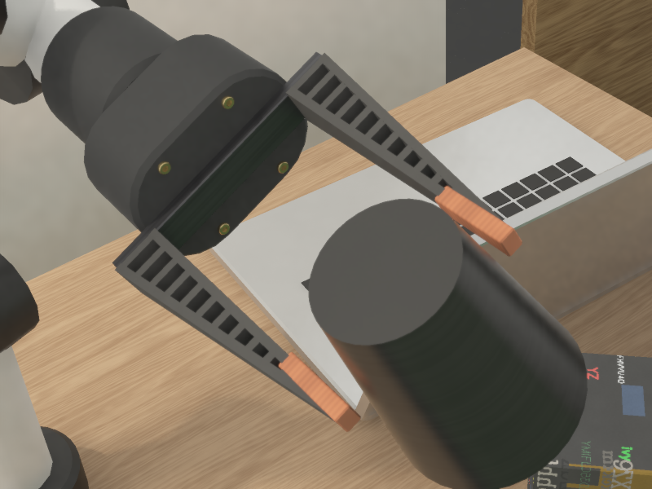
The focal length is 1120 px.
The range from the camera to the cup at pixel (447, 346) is 30 centimetres.
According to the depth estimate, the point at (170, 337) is 82 centimetres from the camera.
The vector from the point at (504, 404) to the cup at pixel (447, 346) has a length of 3 centimetres.
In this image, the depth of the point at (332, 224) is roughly 89 centimetres.
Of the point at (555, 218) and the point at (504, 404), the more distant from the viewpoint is the point at (555, 218).
